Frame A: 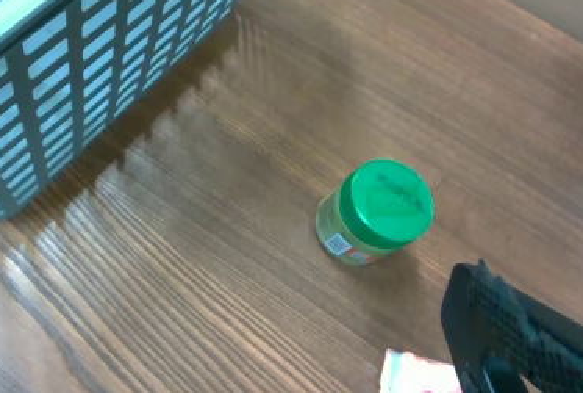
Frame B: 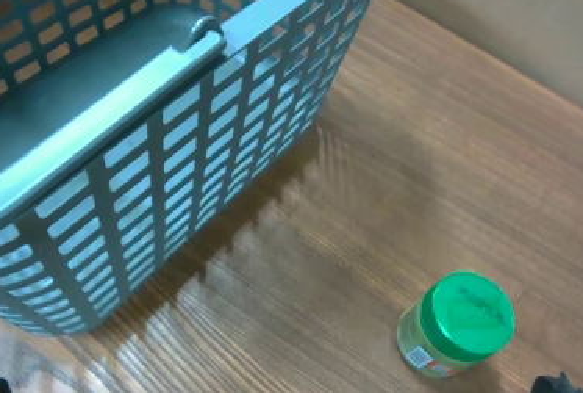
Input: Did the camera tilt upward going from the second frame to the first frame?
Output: No.
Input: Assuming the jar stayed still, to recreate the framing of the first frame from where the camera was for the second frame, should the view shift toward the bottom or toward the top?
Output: Toward the bottom.
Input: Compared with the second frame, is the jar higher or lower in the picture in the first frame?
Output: Higher.
